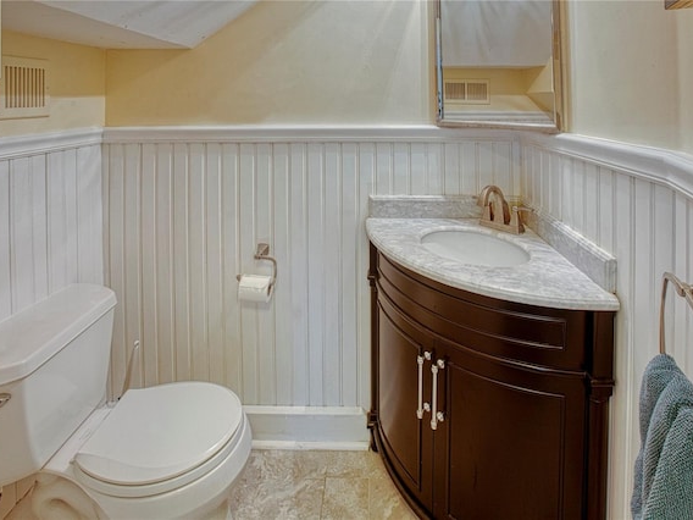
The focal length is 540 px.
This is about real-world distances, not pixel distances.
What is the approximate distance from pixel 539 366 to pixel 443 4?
137 cm

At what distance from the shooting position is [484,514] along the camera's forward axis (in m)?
1.41

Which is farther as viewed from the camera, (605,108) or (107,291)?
(107,291)

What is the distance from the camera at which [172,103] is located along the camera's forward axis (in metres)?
2.11

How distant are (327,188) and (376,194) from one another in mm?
193

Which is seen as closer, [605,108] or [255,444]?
[605,108]

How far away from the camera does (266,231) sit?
2.14 m

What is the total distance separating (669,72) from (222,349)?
178 centimetres

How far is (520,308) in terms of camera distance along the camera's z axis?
1.28 metres

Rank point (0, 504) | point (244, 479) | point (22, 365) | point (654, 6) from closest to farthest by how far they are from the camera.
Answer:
point (654, 6) < point (22, 365) < point (0, 504) < point (244, 479)

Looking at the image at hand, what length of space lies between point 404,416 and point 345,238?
2.42 feet

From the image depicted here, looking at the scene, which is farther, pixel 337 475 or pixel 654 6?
pixel 337 475

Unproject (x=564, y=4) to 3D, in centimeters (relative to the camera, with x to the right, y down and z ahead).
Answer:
(64, -75, 158)

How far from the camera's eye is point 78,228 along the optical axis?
197cm

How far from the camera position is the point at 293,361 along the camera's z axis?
2.20m

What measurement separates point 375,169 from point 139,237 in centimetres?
98

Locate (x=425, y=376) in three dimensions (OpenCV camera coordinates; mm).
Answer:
(230, 341, 1569)

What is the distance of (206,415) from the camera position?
1586mm

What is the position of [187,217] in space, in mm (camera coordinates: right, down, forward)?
(-632, -167, 2144)

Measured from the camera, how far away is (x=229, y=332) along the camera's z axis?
220 centimetres

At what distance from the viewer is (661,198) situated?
1.06 metres

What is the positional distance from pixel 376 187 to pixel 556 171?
0.69 meters

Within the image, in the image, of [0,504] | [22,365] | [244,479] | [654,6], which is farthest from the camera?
[244,479]
